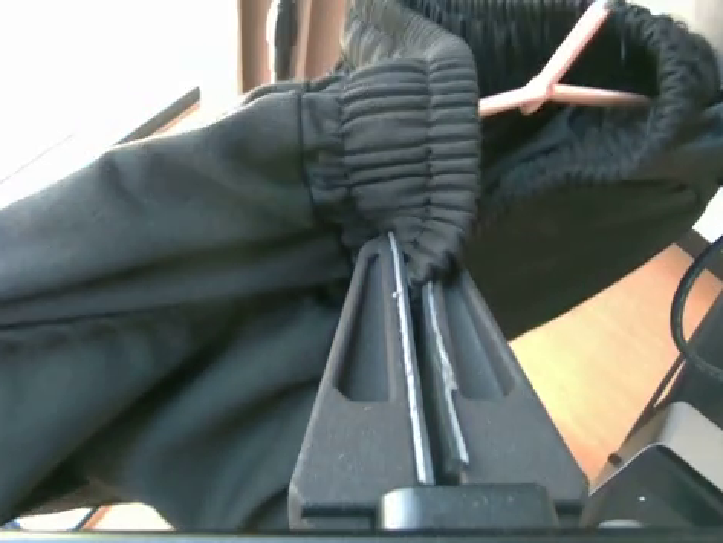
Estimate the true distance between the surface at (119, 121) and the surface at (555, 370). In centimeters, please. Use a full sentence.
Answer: The estimated distance from the surface at (555, 370) to the surface at (119, 121) is 136.9 cm.
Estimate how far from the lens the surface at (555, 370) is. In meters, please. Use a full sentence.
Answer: In camera coordinates, the surface at (555, 370) has a depth of 1.338 m.
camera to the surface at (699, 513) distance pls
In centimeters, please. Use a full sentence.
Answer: From the viewpoint of this photo, the surface at (699, 513) is 43.2 cm away.
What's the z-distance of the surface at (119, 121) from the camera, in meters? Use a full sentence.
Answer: Looking through the camera, the surface at (119, 121) is about 1.360 m away.
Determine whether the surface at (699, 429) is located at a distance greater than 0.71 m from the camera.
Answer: no
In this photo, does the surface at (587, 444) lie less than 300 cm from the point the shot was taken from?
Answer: yes
